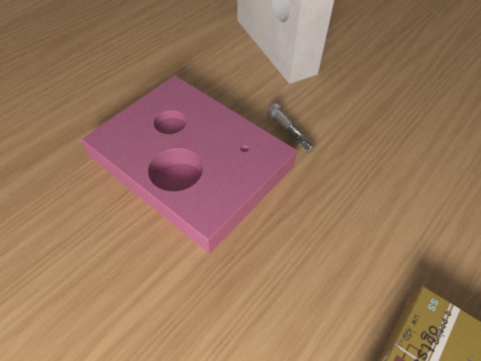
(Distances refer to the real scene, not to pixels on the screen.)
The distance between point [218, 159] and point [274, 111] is 7.6 cm.
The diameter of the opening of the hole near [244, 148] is 0.7 cm.
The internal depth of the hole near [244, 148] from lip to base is 0.3 cm.
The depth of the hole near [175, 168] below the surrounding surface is 1.9 cm.
